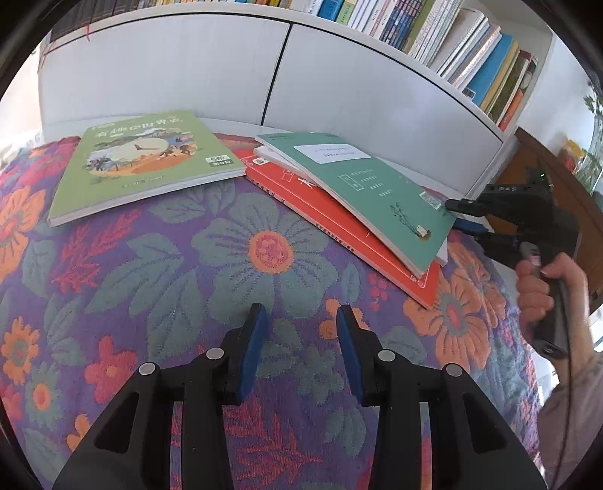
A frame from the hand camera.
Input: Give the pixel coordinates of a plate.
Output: I can't find the plate in this picture.
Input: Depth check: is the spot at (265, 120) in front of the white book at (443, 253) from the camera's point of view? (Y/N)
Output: N
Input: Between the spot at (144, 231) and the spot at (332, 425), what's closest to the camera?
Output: The spot at (332, 425)
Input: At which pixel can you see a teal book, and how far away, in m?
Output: (361, 188), 0.211 m
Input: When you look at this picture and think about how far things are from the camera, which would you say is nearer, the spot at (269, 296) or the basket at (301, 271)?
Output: I can't tell, because I don't see any basket.
